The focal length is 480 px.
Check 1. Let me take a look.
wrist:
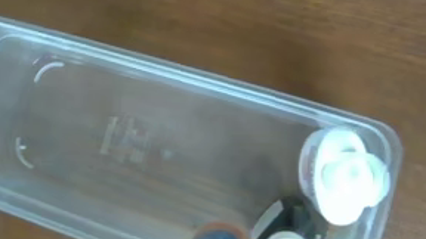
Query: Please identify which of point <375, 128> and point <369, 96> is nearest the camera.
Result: It's point <375, 128>.
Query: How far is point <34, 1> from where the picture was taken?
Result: It's about 44.4 cm away.
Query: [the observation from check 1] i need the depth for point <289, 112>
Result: Point <289, 112> sits about 41.3 cm away.
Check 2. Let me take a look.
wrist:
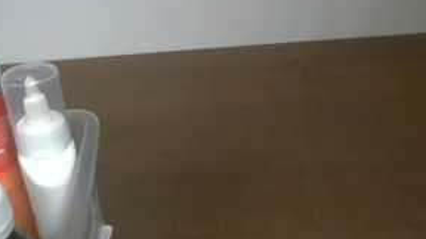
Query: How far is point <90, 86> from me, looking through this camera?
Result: 54.5 cm or so.
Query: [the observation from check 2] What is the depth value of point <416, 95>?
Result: Roughly 48.9 cm from the viewpoint.
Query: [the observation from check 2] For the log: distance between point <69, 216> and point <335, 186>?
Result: I get 21.9 cm.
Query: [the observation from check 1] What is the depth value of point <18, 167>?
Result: Maybe 43.6 cm.
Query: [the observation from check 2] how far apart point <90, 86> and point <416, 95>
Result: Close to 34.6 cm.
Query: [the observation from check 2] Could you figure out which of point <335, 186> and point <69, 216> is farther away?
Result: Point <335, 186>, I'd say.
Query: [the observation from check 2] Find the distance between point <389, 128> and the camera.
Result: Roughly 44.0 cm from the viewpoint.
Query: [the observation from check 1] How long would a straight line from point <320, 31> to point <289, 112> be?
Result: Around 7.4 cm, point to point.
